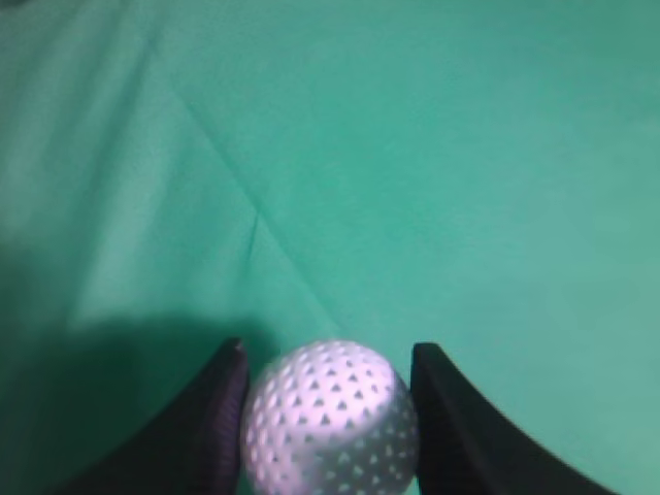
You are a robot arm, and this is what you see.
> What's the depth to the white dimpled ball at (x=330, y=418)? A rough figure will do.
I'd say 10 cm.
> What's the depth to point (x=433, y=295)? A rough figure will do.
I'd say 22 cm.
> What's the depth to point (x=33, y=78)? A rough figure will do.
I'd say 33 cm.
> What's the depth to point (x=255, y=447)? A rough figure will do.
I'd say 10 cm.
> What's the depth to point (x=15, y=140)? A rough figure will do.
I'd say 31 cm.
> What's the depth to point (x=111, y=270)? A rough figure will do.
I'd say 26 cm.
